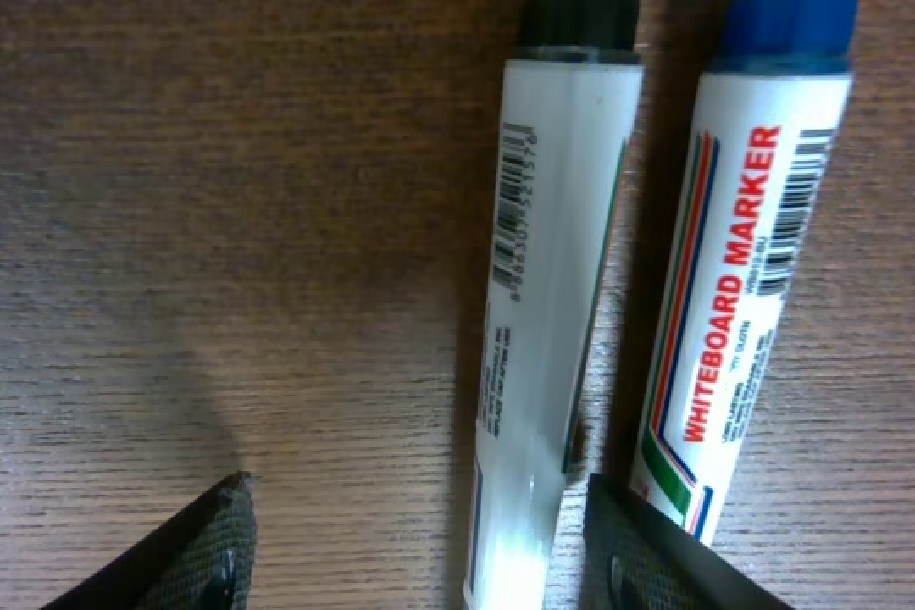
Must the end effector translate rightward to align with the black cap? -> yes
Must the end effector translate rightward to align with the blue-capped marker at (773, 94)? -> yes
